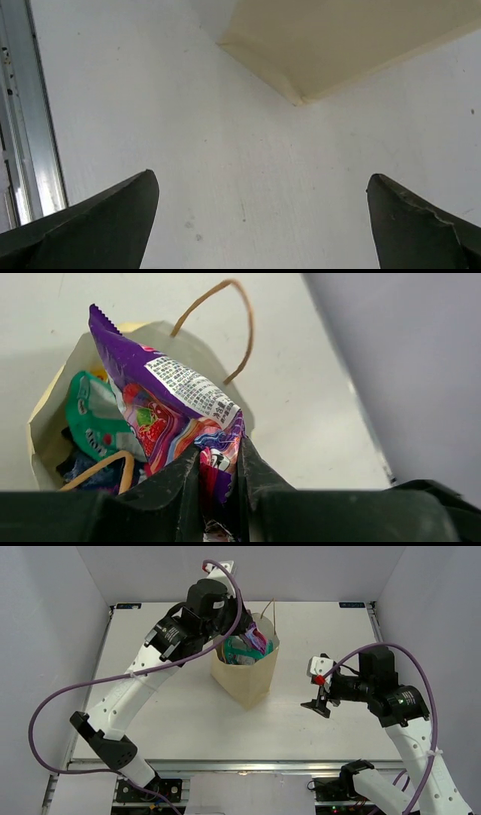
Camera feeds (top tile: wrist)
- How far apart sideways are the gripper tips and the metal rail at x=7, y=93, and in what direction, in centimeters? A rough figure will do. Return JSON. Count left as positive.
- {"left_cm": 24}
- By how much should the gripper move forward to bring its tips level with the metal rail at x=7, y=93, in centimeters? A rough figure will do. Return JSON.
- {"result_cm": 17}
